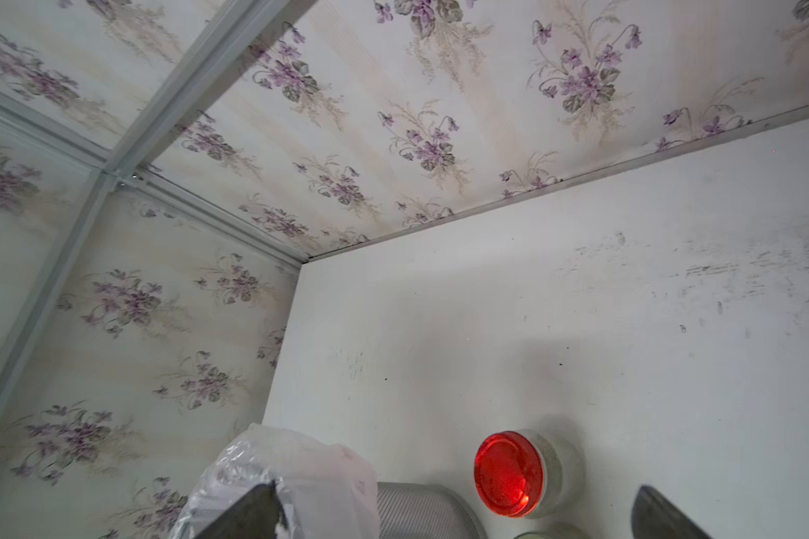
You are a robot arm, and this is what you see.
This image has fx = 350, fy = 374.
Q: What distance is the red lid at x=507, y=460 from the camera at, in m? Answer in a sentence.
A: Relative to the camera, the red lid at x=507, y=460 sits at a depth of 0.302 m.
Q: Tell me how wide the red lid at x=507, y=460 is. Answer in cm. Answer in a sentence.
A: A grasp on the red lid at x=507, y=460 requires a jaw opening of about 6.2 cm.
